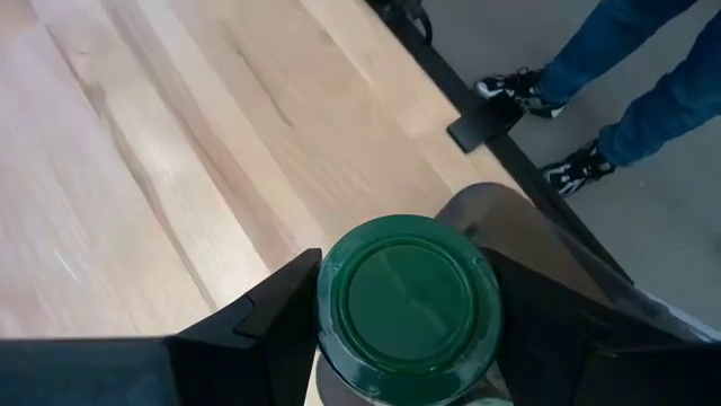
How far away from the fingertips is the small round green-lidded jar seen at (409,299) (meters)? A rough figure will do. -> 0.03 m in a straight line.
